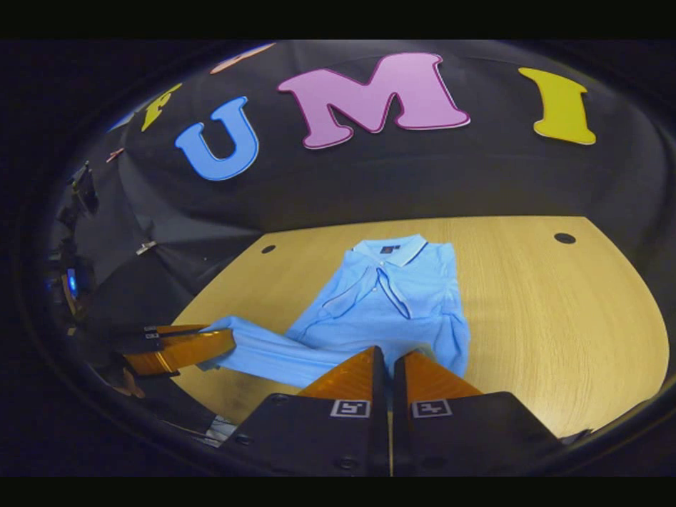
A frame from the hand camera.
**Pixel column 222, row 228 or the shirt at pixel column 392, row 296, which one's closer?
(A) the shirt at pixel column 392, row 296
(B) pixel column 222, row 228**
(A) the shirt at pixel column 392, row 296

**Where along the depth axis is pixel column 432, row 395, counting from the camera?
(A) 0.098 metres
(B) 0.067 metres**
(B) 0.067 metres

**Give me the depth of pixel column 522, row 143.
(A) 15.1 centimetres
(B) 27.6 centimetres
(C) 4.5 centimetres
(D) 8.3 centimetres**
(B) 27.6 centimetres

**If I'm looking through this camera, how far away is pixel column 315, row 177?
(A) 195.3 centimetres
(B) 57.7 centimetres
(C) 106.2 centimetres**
(B) 57.7 centimetres

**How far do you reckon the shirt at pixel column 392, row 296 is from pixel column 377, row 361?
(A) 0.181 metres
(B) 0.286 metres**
(B) 0.286 metres

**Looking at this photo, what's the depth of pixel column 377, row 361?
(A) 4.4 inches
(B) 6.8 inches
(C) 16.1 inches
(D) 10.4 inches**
(A) 4.4 inches

